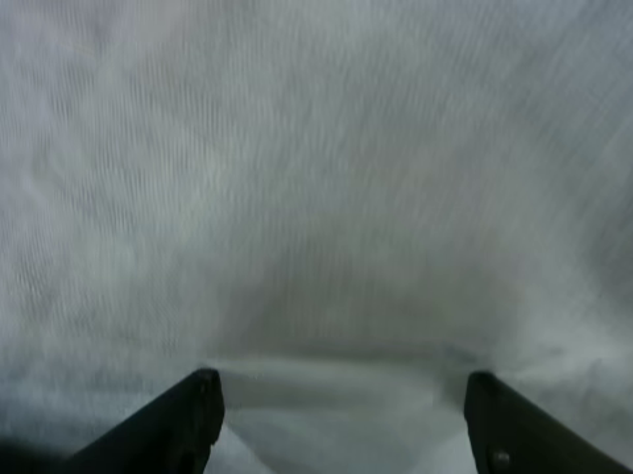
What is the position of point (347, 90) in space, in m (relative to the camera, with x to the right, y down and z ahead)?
(0.006, -0.026, 0.076)

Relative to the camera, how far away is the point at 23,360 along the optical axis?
0.377ft

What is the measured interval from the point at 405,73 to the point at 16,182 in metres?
0.085

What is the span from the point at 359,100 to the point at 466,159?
0.072ft

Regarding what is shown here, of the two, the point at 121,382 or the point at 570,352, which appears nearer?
the point at 570,352

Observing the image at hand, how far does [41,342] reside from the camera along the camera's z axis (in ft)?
0.367

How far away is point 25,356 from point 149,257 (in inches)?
1.97

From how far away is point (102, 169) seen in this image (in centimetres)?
9.1

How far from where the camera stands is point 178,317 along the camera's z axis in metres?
0.100

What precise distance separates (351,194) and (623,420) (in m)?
0.077

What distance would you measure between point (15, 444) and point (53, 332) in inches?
1.50

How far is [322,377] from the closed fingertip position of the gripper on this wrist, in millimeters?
6

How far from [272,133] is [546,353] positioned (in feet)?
0.233

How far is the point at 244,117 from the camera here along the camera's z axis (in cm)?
8.2

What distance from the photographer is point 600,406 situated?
87 millimetres

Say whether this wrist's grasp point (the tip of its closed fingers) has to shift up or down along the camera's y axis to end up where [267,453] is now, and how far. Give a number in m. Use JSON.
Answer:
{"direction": "down", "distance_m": 0.019}

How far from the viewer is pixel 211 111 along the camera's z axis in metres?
0.082

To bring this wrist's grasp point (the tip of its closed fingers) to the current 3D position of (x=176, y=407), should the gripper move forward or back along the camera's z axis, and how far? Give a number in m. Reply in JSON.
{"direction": "back", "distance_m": 0.021}

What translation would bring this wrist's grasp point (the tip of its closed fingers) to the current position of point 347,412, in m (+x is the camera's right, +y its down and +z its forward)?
(0.001, 0.007, 0.006)

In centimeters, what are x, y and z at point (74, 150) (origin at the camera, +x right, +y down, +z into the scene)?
(-5.0, -1.8, 9.1)

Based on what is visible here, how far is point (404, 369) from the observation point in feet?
0.299

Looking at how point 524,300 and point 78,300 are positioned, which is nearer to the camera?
point 524,300

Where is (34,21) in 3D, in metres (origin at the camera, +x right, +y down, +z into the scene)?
(-0.053, -0.041, 0.083)

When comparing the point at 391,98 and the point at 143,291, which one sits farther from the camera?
the point at 143,291

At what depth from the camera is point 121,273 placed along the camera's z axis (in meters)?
0.099
